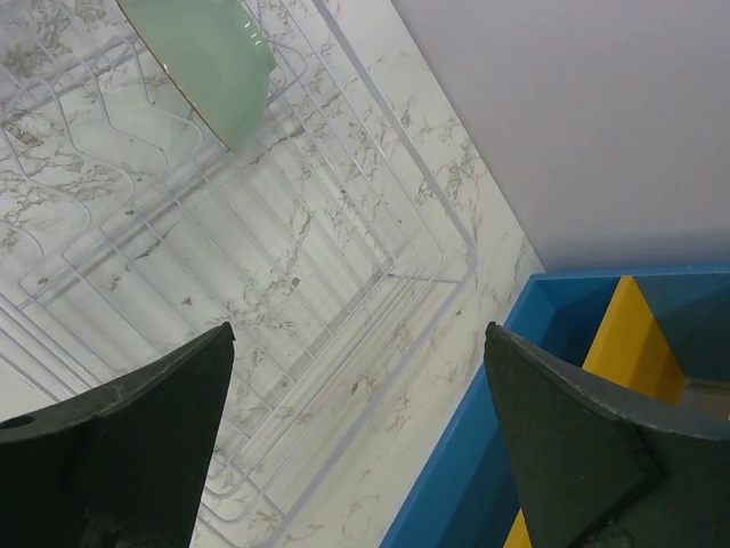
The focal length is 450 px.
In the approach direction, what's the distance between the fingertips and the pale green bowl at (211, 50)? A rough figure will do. 20 cm
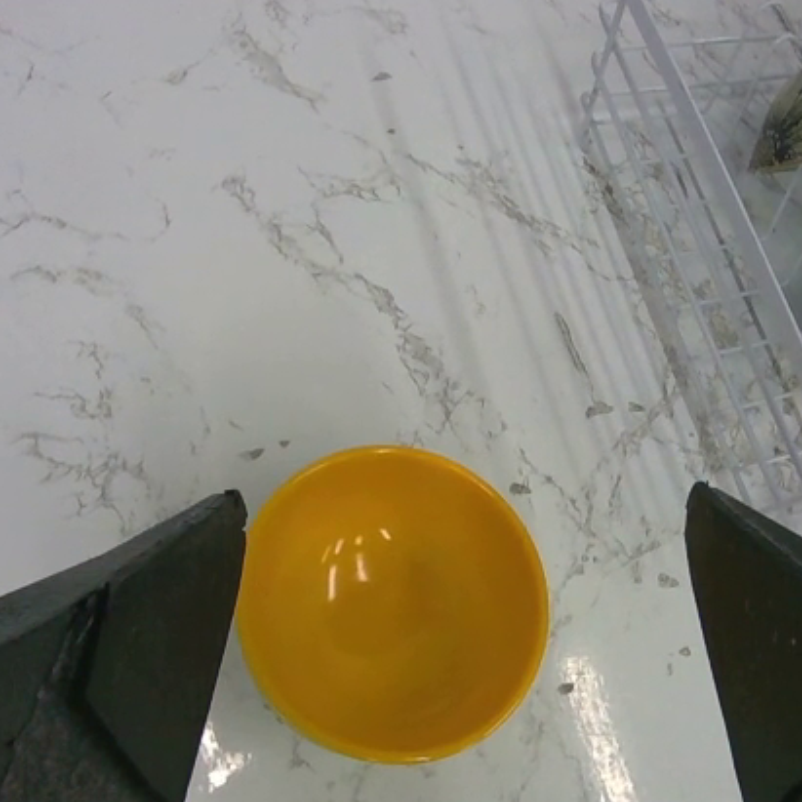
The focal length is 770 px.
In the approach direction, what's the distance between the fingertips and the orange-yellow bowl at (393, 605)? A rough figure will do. 5 cm
